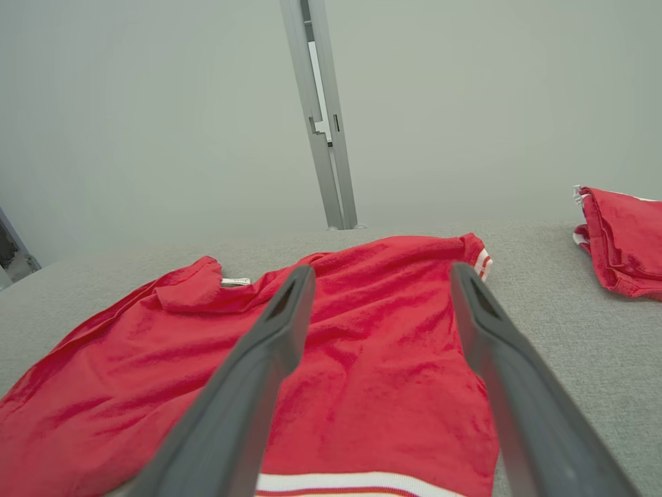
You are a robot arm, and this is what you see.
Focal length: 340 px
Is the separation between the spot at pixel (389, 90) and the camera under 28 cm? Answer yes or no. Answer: no
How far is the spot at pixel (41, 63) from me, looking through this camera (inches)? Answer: about 32.2 in
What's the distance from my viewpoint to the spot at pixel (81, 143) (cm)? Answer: about 89.8 cm
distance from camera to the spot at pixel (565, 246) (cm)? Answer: about 37.1 cm
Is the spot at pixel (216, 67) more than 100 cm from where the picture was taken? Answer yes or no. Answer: no
